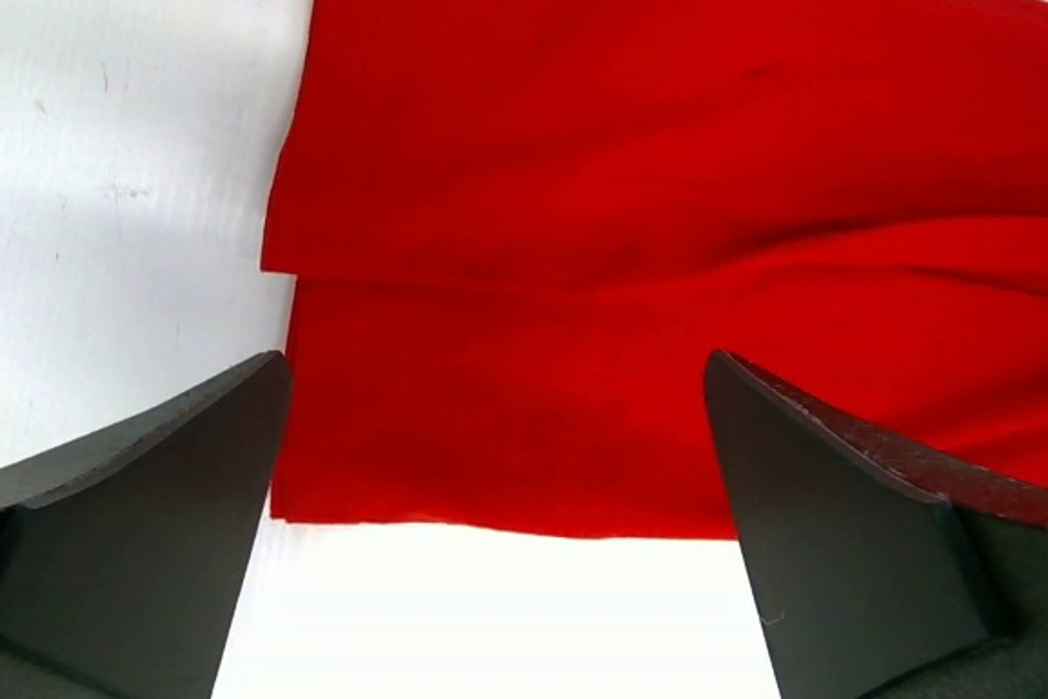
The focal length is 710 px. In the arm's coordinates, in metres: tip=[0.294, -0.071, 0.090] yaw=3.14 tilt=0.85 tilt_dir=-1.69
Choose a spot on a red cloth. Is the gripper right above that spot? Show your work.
Red cloth: pixel (603, 144)
Spot straight below the gripper: (457, 336)
Error right in the picture ~ 0.047 m
Error up in the picture ~ 0.061 m
Picture right, in the arm's axes = (cos(yaw), sin(yaw)) = (cos(3.14), sin(3.14)) = (-1.000, 0.002)
Picture up, in the arm's axes = (-sin(yaw), cos(yaw)) = (-0.002, -1.000)
Move = error right * picture right + error up * picture up = 0.047 * (-1.000, 0.002) + 0.061 * (-0.002, -1.000) = (-0.047, -0.061) m
New position = tip + move = (0.294, -0.071) + (-0.047, -0.061) = (0.247, -0.132) m
Distance to move = sqrt((-0.047)**2 + (-0.061)**2) = 0.077 m
Lined up (within 0.02 m)? 0.077 >= 0.02, so no
